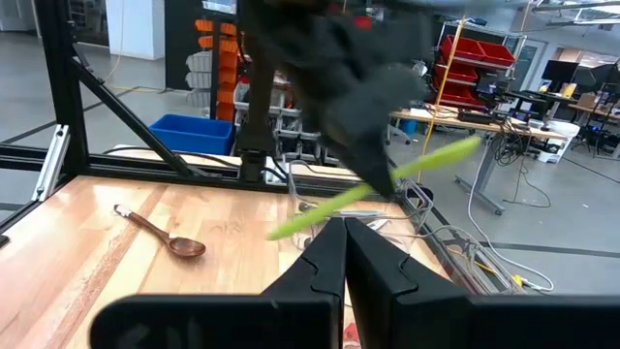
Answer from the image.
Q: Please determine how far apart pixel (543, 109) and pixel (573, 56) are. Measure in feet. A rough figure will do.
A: 5 feet.
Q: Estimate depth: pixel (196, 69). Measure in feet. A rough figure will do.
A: 8 feet.
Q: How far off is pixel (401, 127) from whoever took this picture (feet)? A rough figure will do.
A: 15 feet.
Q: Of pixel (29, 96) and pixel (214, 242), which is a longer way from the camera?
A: Pixel (29, 96).
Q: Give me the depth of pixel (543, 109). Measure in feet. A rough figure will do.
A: 13 feet.
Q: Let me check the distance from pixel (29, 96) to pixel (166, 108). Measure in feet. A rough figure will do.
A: 5 feet.
